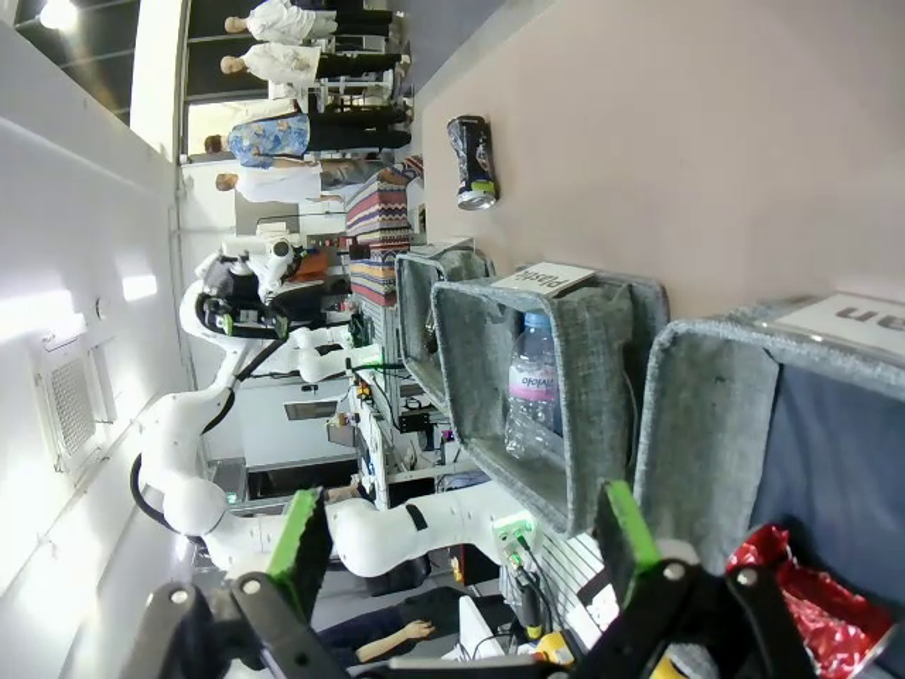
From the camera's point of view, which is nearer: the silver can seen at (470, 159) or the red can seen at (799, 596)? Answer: The red can.
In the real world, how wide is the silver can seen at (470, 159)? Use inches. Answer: 1.9in.
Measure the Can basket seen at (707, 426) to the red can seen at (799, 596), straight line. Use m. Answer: 0.134m.
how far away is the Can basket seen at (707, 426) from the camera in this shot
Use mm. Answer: 320mm.
